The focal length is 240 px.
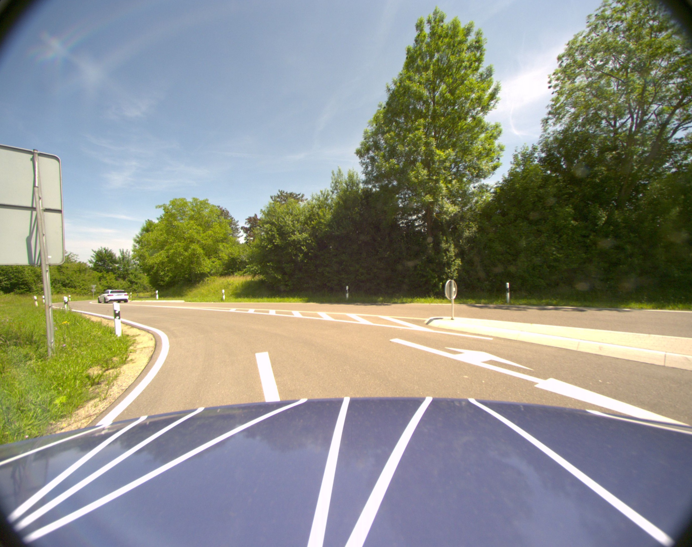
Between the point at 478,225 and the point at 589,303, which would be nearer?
the point at 589,303

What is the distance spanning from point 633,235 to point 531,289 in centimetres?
472

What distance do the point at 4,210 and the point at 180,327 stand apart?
200 inches

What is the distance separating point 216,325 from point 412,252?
12976 mm

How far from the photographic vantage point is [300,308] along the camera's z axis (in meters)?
13.8

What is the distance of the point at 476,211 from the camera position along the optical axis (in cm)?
1625

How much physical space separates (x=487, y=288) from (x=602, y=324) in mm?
7134

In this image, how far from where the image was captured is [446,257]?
1513 centimetres

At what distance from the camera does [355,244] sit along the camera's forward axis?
64.4 feet

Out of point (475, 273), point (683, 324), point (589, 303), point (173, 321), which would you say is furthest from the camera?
point (475, 273)

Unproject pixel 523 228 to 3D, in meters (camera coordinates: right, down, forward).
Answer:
(10.33, -2.80, 14.26)

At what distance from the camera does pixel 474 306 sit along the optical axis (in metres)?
12.3

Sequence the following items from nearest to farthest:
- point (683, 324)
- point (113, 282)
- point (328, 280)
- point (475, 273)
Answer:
point (683, 324), point (475, 273), point (328, 280), point (113, 282)

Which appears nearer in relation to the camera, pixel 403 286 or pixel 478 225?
pixel 478 225

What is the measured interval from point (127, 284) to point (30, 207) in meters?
72.6

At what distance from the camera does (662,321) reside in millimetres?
7467

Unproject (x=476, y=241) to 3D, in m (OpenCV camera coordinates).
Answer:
(7.91, -2.13, 14.90)

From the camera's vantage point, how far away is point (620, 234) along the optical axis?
11328mm

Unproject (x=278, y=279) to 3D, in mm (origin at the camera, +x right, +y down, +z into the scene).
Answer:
(-5956, 291, 20893)

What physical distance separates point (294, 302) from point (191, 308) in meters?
6.57

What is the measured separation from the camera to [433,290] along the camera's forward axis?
15499mm

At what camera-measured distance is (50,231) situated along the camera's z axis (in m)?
5.53

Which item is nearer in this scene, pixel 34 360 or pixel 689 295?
pixel 34 360
